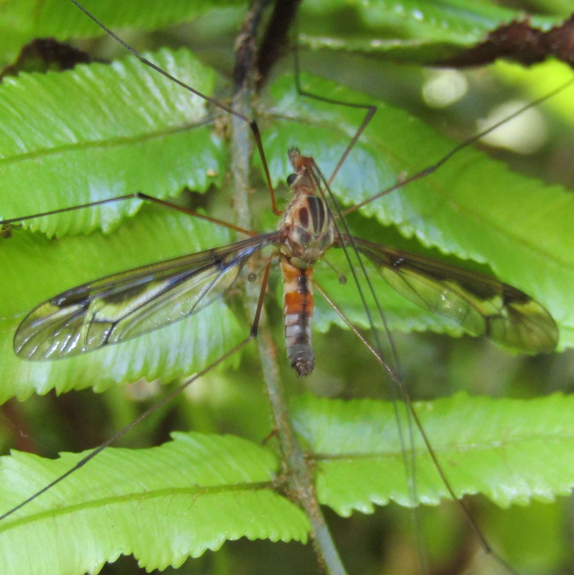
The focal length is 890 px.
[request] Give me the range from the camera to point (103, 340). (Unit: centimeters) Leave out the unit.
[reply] 5.7
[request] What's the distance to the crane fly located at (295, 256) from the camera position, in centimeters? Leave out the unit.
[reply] 6.4
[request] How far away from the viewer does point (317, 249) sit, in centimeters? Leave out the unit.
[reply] 6.5
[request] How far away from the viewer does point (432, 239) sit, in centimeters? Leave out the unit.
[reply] 6.2
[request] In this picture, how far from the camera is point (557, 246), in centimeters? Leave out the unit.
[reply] 6.3
